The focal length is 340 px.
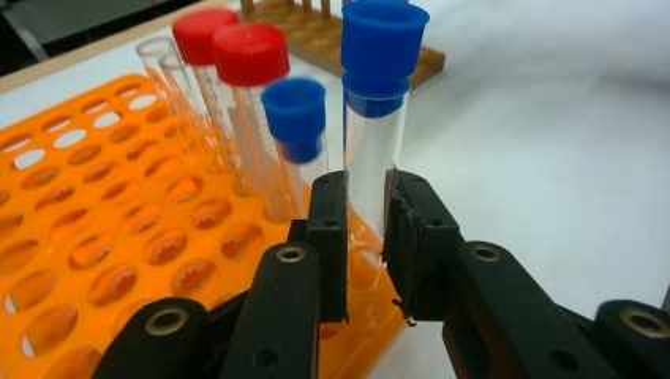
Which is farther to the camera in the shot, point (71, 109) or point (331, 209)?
point (71, 109)

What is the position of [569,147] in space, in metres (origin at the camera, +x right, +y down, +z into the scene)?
(0.157, -0.029, 0.228)

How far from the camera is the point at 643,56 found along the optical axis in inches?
11.62

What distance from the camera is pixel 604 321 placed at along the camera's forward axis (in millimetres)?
55

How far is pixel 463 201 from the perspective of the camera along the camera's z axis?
204mm

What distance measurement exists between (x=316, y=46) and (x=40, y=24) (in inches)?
62.33

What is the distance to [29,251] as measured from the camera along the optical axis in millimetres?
145

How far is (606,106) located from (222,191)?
0.279m

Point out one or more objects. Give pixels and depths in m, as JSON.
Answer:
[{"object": "blue-capped tube", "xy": [376, 149], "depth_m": 0.071}]

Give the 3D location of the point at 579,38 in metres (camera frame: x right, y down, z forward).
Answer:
(0.232, -0.144, 0.323)

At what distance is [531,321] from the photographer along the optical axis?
5.3cm

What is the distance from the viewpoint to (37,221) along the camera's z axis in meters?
0.153

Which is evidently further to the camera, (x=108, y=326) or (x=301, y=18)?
(x=301, y=18)

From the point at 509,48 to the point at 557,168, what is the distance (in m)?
0.160

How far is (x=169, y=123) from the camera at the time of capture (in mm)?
196

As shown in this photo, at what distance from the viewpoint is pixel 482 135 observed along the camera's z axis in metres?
0.242

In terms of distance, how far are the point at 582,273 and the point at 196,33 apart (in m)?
0.197

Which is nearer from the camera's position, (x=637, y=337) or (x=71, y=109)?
(x=637, y=337)
